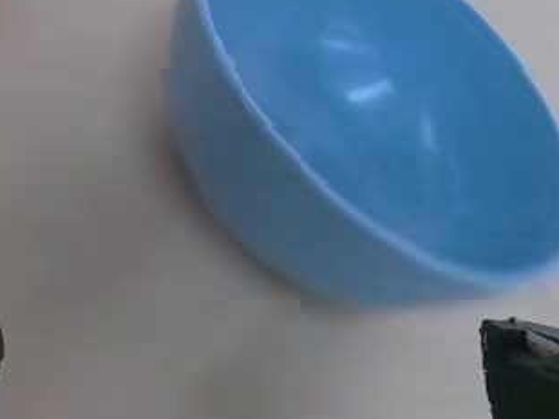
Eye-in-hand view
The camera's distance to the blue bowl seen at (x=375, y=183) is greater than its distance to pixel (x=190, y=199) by 4.3 cm.
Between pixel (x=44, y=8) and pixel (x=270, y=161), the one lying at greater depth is pixel (x=44, y=8).
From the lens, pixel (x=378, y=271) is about 17.6 cm away.
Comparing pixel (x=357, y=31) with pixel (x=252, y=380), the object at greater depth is pixel (x=357, y=31).
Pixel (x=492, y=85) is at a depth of 27.0 cm.
